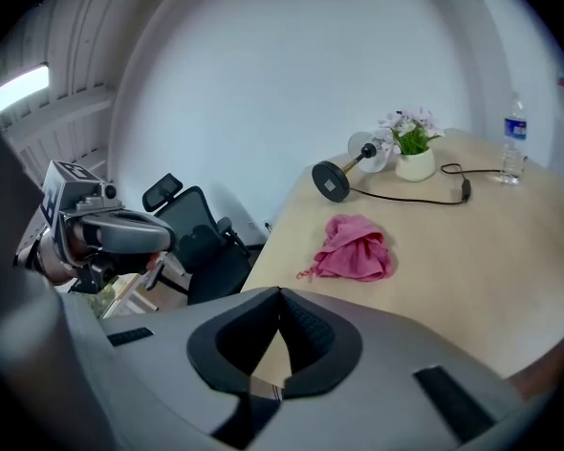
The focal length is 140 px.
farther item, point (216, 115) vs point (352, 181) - Point (216, 115).
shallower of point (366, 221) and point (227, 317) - Point (227, 317).
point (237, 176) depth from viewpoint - 1146 millimetres.
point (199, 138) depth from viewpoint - 1018 millimetres.
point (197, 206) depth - 999 millimetres.
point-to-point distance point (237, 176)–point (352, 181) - 949 millimetres.
